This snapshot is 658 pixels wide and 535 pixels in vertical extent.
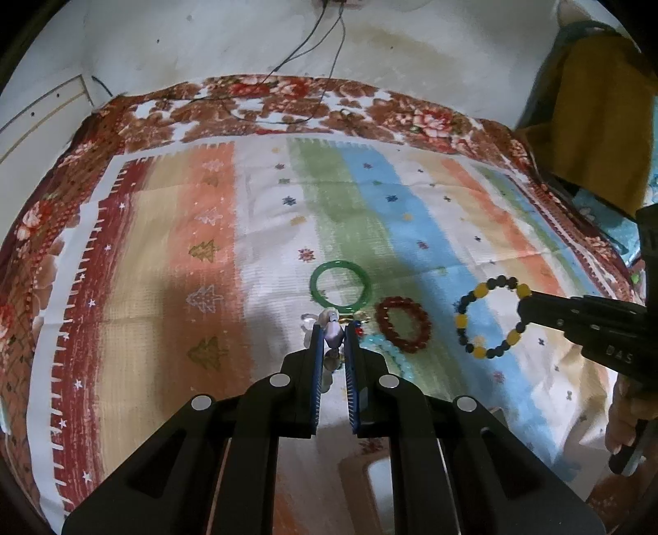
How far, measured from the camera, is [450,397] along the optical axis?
0.240 metres

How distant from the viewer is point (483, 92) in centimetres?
85.8

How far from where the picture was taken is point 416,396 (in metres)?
0.069

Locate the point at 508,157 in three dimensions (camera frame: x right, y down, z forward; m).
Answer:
(0.836, -0.548, 0.898)

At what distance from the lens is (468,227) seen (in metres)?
0.455

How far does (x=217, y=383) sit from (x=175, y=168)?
1.334 ft

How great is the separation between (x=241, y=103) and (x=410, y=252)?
2.161 feet

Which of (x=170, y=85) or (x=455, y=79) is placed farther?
(x=455, y=79)

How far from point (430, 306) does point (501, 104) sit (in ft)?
4.481

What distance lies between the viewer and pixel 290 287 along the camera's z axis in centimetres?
29.4

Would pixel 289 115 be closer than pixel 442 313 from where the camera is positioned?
No

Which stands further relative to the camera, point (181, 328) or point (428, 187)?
point (428, 187)

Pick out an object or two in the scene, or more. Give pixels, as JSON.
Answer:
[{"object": "green bangle", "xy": [341, 290]}, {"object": "pale pink-and-white bead bracelet", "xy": [332, 334]}, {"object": "dark red bead bracelet", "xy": [404, 324]}]

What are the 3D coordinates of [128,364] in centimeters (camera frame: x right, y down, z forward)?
(-21.4, 9.6, 18.5)

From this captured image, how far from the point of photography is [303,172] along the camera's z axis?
0.449 meters

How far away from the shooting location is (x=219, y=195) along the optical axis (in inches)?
14.36

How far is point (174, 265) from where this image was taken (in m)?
0.271

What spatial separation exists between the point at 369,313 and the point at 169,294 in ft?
0.780
